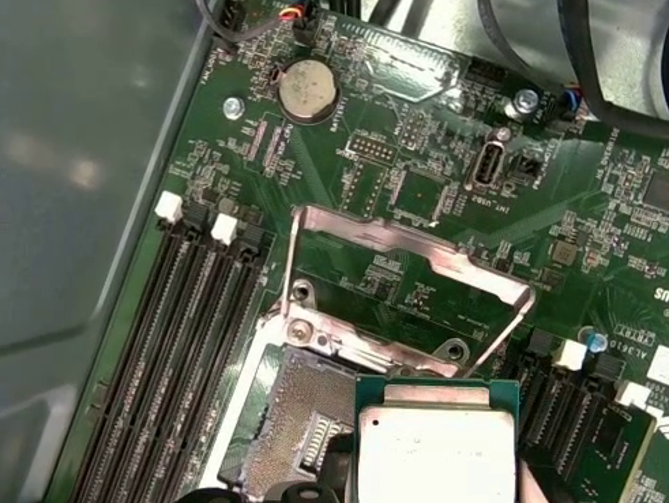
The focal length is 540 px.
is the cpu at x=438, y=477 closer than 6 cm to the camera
No
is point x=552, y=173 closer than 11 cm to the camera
No
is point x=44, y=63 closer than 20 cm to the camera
Yes
